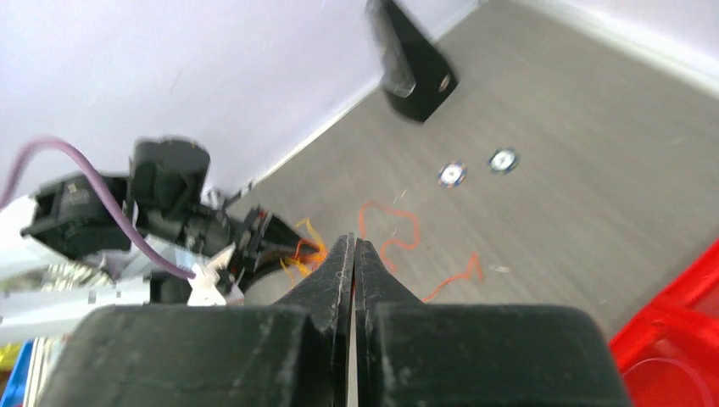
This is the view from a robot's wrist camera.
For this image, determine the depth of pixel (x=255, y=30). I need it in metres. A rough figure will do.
0.62
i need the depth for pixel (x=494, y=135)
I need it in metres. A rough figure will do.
0.55
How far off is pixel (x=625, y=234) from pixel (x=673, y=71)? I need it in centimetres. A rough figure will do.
24
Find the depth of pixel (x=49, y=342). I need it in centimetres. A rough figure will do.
85
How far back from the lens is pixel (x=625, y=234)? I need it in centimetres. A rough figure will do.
41
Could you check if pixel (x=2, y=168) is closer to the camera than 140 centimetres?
Yes.
